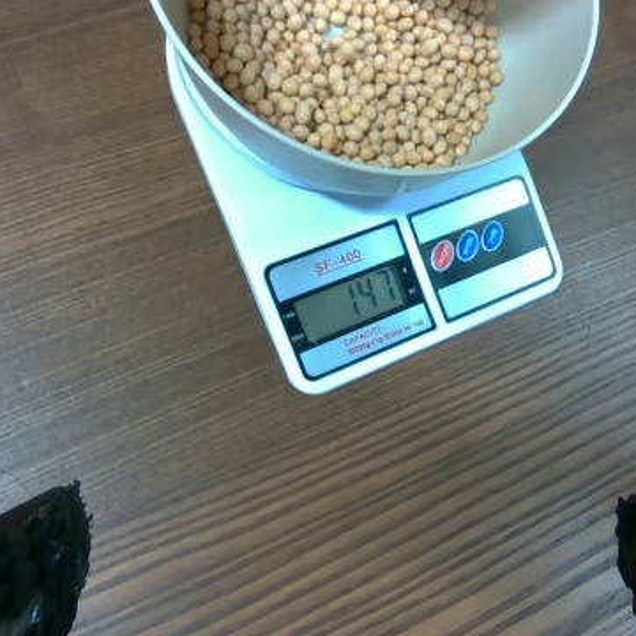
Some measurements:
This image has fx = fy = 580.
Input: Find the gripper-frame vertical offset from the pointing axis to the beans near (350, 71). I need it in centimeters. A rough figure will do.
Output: 6 up
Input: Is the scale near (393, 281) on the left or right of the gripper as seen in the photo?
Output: right
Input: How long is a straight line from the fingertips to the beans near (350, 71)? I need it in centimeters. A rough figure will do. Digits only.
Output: 20
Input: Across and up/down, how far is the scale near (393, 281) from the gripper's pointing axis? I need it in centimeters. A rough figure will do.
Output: 1 to the right and 3 down
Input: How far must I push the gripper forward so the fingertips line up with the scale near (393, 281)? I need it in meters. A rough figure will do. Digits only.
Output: 0.18
